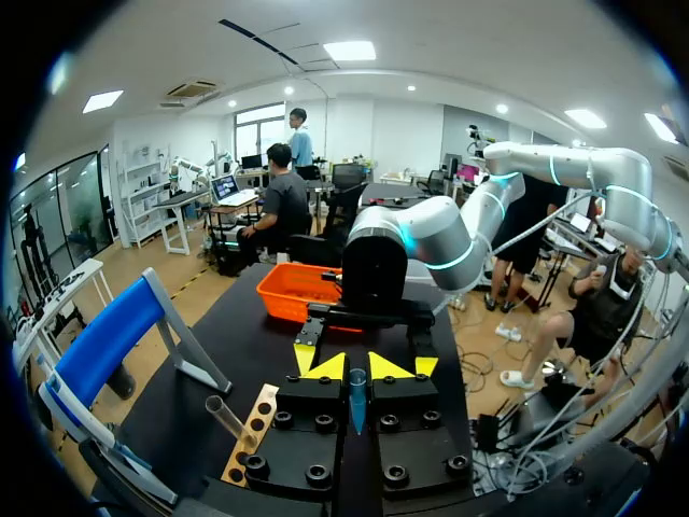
| the point at 411,162 farther than the point at 283,296 by (cm) | 415 |
| the point at 438,99 farther than the point at 268,284 by (cm) | 299 |
| the point at 475,182 farther than the point at 205,408 by (cm) | 405 |
| estimated depth of the point at 241,193 (cm) | 210 |
